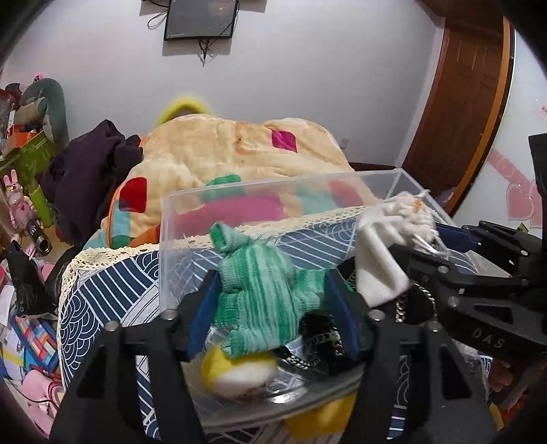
I want to know how far the spot at pixel (295,148) is from the camera. -> About 62.5 centimeters
how far away is the cream quilt seen at (222,146) from the camera in this shot -> About 54.7 centimeters
Report the point-to-point distance between the green striped sock seen at (263,293) and the yellow-and-white plush seen at (236,372). -> About 5.0 centimeters
Could you tell me how far apart the spot at pixel (447,163) and the blue patterned cloth seen at (102,290) really are? -> About 227.5 centimeters
At what distance from the camera does the yellow-and-white plush seen at (236,372) appear? -> About 9.2 centimeters
